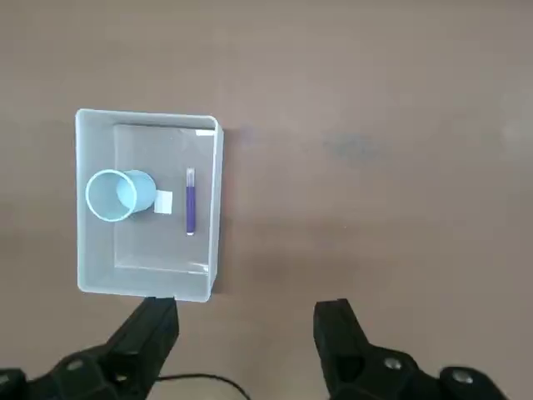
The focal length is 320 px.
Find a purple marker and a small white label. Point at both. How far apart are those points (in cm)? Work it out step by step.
Purple marker: pixel (191, 205), depth ≈ 64.4 cm
Small white label: pixel (164, 202), depth ≈ 64.9 cm
Gap across the image ≈ 5.5 cm
Depth gap = 64.9 − 64.4 = 0.5 cm
Distance = √(gap across the image² + depth gap²) = √(5.5² + 0.5²) = 5.5 cm
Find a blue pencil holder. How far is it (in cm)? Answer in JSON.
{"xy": [114, 194], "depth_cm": 63.9}
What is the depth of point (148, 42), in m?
0.613
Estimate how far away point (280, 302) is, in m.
0.669
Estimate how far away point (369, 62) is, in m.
0.601
